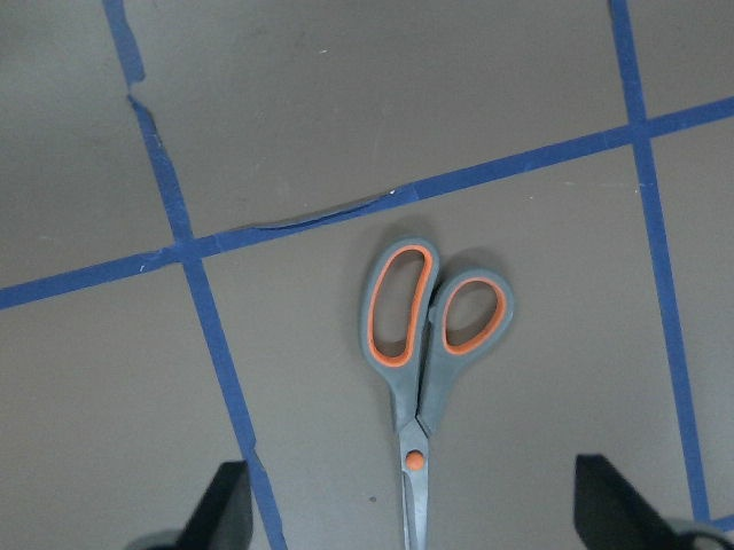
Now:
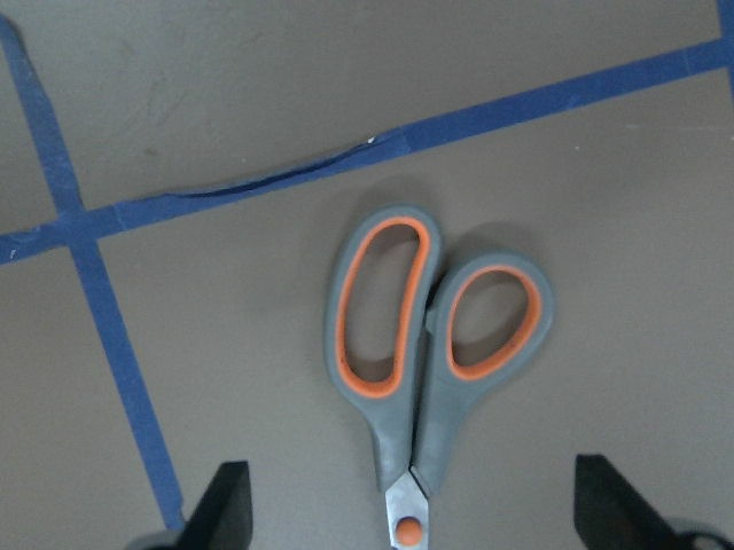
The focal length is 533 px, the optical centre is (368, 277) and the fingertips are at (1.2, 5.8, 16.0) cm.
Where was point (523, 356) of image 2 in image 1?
[494, 339]
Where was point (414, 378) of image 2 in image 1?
[420, 354]
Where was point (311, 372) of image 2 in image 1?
[349, 350]
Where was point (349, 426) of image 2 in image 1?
[374, 388]
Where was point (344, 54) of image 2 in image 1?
[375, 134]
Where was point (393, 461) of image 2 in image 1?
[404, 411]
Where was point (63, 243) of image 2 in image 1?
[178, 261]
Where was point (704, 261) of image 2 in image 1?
[618, 275]
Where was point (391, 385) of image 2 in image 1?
[404, 359]
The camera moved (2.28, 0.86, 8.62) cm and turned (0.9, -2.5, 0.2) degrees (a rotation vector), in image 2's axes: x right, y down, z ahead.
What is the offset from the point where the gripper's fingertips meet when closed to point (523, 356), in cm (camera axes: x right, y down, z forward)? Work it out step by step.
In image 1: (494, 339)
Lens distortion: small
Corrected for the turn = (494, 339) rotated by (-0.9, 2.5, -0.2) degrees = (519, 348)
Parallax in y = 348 - 356 = -8 px, too small to triangulate
Depth ≈ 18.7 cm
Right of the camera = (x - centre x) × depth / focal length = (523 - 368) × 18.7 / 533 = 5.4 cm
Down from the camera = (y - centre y) × depth / focal length = (356 - 277) × 18.7 / 533 = 2.8 cm
From the fingertips = (right, down, depth) - fingertips = (5.4, 2.8, 18.7) - (1.2, 5.8, 16.0) = (4.2, -3.0, 2.7) cm
Is that point where the fingertips would close? no
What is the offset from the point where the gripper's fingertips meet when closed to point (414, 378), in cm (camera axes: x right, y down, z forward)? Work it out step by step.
In image 1: (420, 354)
Lens distortion: small
Corrected for the turn = (420, 354) rotated by (-0.9, 2.5, -0.2) degrees = (444, 363)
Parallax in x = 444 - 414 = 30 px
Pixels from centre = 444 - 368 = 76 px
Depth = (focal length × move right - pixels from centre × move ahead) / parallax = (533 × 2.28 - 76 × 8.62) / 30 = (1215.24 - 655.12) / 30 = 560.12 / 30 = 18.7 cm
Right of the camera = (x - centre x) × depth / focal length = (414 - 368) × 18.7 / 533 = 1.6 cm
Down from the camera = (y - centre y) × depth / focal length = (378 - 277) × 18.7 / 533 = 3.5 cm
From the fingertips = (right, down, depth) - fingertips = (1.6, 3.5, 18.7) - (1.2, 5.8, 16.0) = (0.4, -2.3, 2.7) cm
Is that point where the fingertips would close? no
